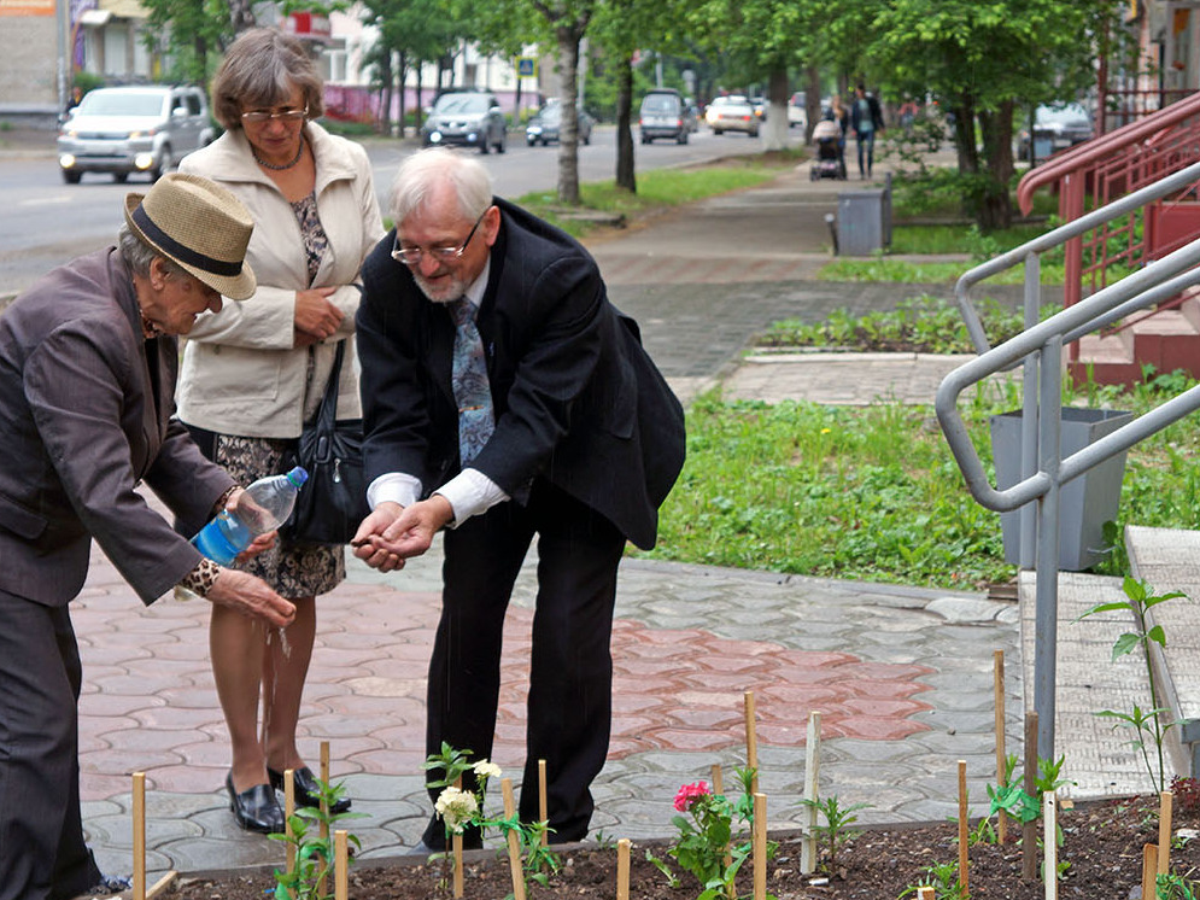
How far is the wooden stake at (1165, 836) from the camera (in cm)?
289.6
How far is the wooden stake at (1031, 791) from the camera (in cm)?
337.1
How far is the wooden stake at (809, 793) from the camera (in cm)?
351.6
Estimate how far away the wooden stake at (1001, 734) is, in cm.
358.4
